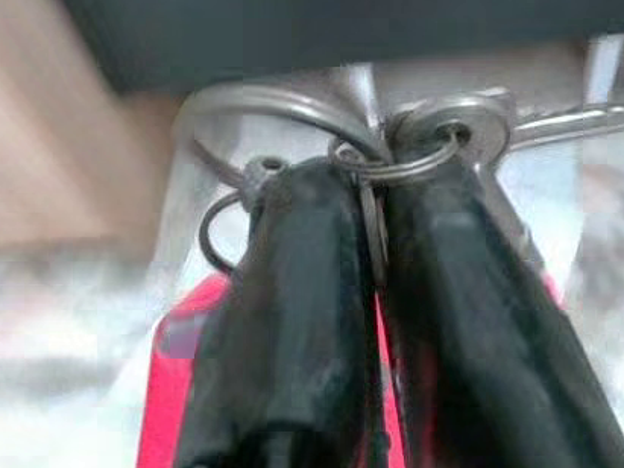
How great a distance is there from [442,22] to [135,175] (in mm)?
520

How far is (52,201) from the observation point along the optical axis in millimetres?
856

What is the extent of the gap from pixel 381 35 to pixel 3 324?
2.388 feet

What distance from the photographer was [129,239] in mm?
932

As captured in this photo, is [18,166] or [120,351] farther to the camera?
[120,351]

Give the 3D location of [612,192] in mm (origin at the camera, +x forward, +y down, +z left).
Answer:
(912, -64, -464)

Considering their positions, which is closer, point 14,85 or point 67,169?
point 14,85

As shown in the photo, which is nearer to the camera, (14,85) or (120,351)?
(14,85)

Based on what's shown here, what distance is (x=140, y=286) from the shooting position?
973mm

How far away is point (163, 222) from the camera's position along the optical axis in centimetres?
103.8

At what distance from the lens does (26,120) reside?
0.73 metres

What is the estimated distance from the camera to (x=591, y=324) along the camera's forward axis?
0.81m

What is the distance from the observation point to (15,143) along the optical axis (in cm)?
76.3

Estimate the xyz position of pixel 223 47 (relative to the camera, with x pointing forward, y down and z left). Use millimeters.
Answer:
(842, -263, 125)

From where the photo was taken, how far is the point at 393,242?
7.1 cm

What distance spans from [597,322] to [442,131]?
0.82 m

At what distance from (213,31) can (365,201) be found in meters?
0.80

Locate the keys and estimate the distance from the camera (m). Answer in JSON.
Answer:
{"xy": [439, 137], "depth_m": 0.083}
